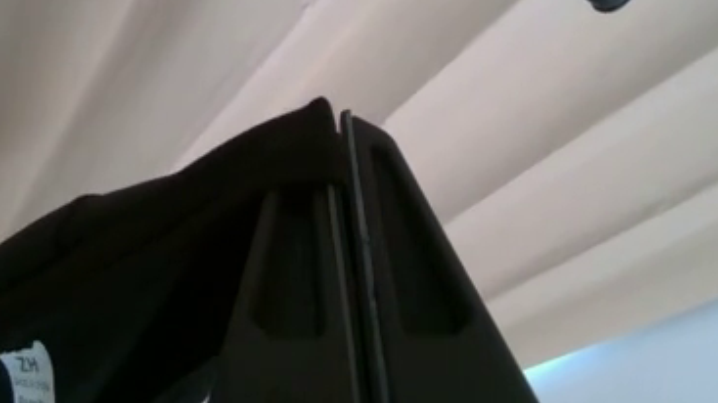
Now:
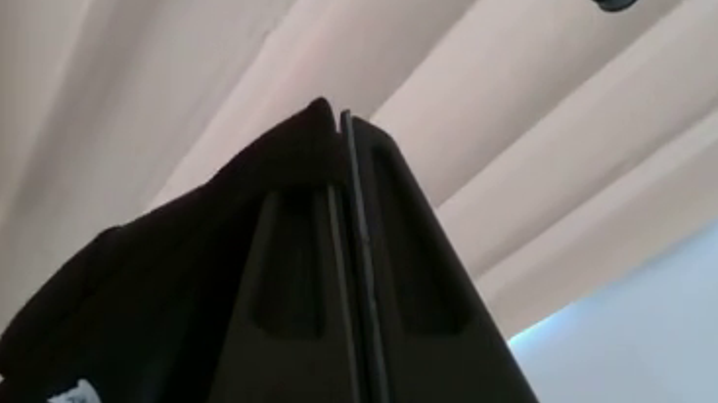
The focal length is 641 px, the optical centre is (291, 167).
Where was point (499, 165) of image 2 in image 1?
[524, 182]
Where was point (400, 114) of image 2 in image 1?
[424, 111]
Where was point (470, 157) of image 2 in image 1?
[494, 168]
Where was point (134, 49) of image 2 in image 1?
[184, 8]
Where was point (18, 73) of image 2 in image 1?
[79, 14]
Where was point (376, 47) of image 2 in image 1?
[409, 40]
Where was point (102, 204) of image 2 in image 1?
[138, 151]
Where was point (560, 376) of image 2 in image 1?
out of view
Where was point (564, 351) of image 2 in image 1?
[572, 391]
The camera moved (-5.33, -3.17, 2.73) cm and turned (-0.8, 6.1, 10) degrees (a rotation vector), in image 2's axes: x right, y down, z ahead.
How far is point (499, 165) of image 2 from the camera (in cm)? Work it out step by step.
Match in image 1: (524, 182)
Lens distortion: small
Corrected for the turn = (524, 182) rotated by (0.8, -6.1, -10) degrees = (448, 139)
Disparity in x = 448 − 499 = -51 px
Pixels from centre = 448 − 291 = 157 px
Depth = (focal length × move right − pixels from centre × move ahead) / disparity = (641 × (-5.33) − 157 × 2.73) / (-51) = (-3416.53 − 428.61) / (-51) = -3845.14 / (-51) = 75.4 cm
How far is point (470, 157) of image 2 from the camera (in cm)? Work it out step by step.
Match in image 1: (494, 168)
Lens distortion: small
Corrected for the turn = (494, 168) rotated by (0.8, -6.1, -10) degrees = (418, 131)
Disparity in x = 418 − 470 = -52 px
Pixels from centre = 418 − 291 = 127 px
Depth = (focal length × move right − pixels from centre × move ahead) / disparity = (641 × (-5.33) − 127 × 2.73) / (-52) = (-3416.53 − 346.71) / (-52) = -3763.24 / (-52) = 72.4 cm
